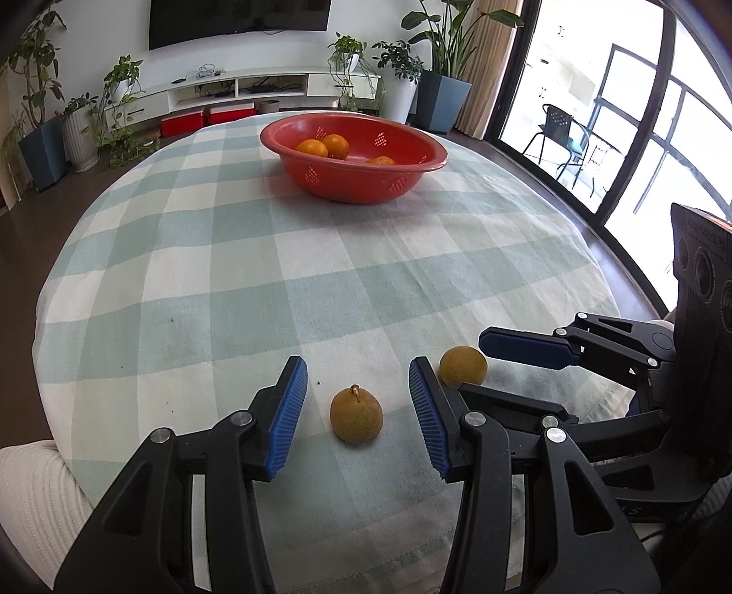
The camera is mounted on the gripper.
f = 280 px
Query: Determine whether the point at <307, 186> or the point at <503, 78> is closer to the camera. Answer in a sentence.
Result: The point at <307, 186> and the point at <503, 78> differ in depth, and the closer of them is the point at <307, 186>.
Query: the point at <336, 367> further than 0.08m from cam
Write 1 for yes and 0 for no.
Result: 1
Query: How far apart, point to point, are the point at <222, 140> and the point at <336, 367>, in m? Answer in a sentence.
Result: The actual distance between the point at <222, 140> and the point at <336, 367> is close to 0.397m.
